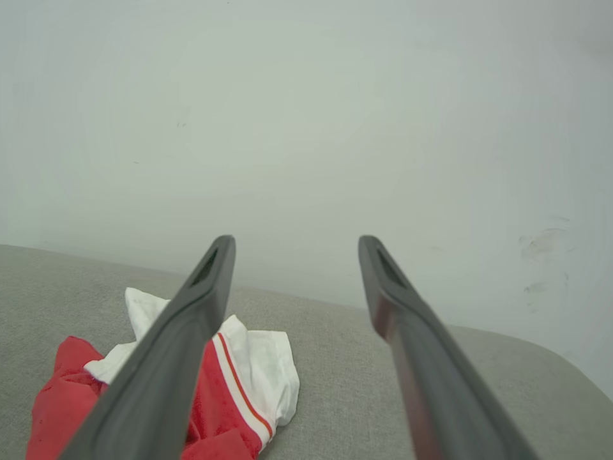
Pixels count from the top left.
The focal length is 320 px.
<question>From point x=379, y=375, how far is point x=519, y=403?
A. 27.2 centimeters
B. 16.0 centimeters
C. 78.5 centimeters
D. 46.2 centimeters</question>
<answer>B</answer>
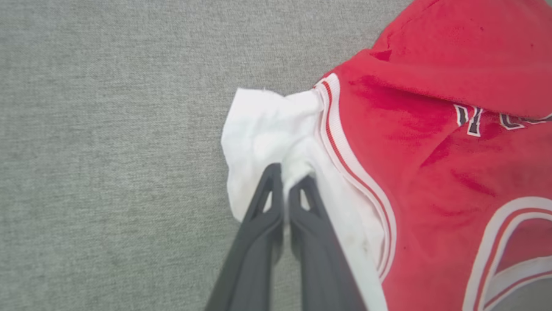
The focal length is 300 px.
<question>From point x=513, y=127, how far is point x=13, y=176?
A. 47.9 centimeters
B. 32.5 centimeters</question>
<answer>B</answer>
